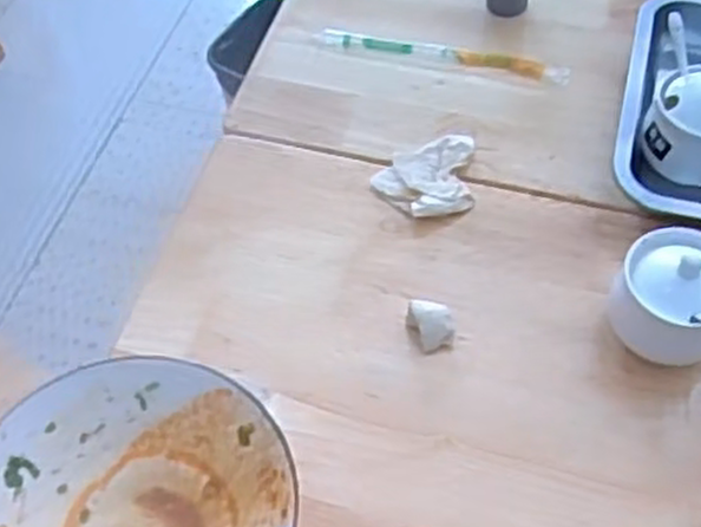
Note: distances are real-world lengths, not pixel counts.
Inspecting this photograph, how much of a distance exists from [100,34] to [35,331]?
1.453 m

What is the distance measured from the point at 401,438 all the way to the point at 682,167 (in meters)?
0.326

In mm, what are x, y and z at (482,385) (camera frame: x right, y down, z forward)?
(98, 91, 678)

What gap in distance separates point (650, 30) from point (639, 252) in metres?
0.270

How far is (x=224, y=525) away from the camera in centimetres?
59.0

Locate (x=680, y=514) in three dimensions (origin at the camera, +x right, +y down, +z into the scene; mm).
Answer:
(222, 169, 611)

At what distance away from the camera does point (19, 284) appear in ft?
5.505

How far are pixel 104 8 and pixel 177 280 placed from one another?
2.250 meters

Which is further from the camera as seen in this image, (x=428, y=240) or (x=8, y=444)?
(x=428, y=240)

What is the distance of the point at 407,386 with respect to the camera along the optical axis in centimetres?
67.3

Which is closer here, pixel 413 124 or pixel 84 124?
pixel 413 124

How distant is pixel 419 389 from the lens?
673 mm

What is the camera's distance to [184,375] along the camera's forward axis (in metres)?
0.603

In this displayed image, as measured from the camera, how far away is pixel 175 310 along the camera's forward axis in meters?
0.715

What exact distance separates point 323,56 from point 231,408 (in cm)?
42.0

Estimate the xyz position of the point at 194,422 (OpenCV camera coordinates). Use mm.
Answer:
(-103, 105, 605)

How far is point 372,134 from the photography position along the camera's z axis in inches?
31.90

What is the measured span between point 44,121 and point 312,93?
1305mm

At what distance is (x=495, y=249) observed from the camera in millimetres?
749

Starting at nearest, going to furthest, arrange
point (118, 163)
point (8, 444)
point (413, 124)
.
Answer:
1. point (8, 444)
2. point (413, 124)
3. point (118, 163)

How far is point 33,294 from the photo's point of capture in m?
1.657

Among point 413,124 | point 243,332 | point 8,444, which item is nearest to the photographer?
point 8,444

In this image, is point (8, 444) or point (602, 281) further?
point (602, 281)
